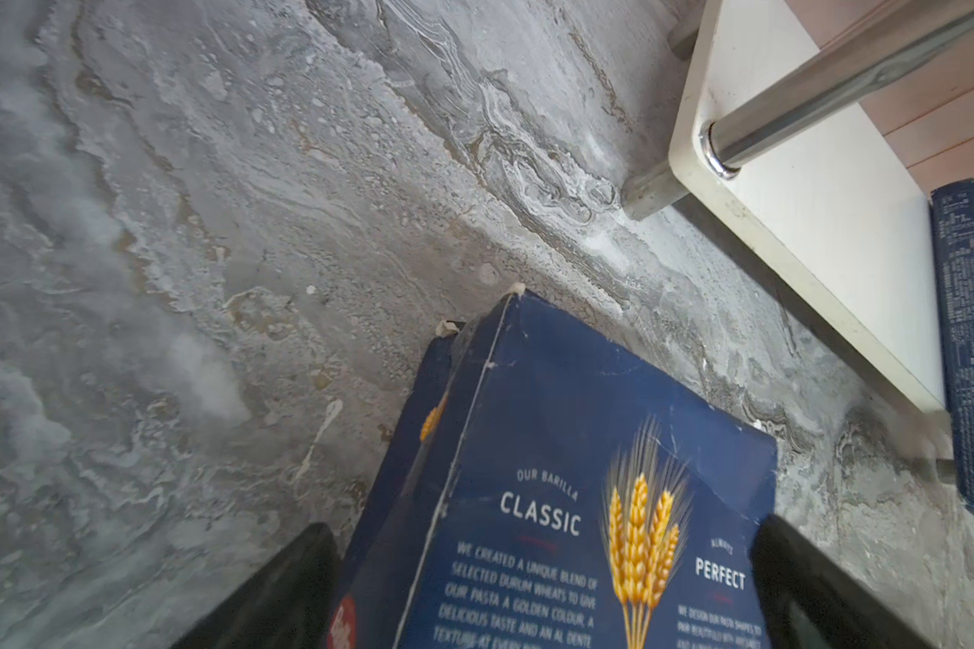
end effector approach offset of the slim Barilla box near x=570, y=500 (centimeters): 2.1
